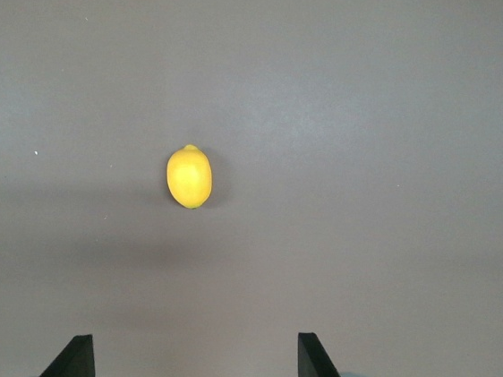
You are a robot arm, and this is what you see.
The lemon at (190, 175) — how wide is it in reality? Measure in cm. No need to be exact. Approx. 6 centimetres
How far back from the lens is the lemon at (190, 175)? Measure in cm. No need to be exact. Approx. 48 centimetres
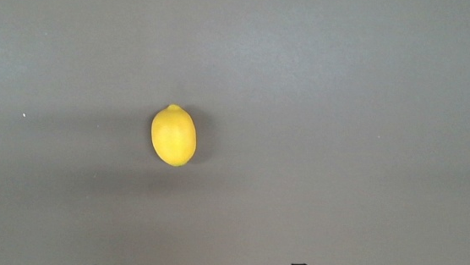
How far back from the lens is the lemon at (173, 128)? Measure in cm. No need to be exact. Approx. 46 centimetres
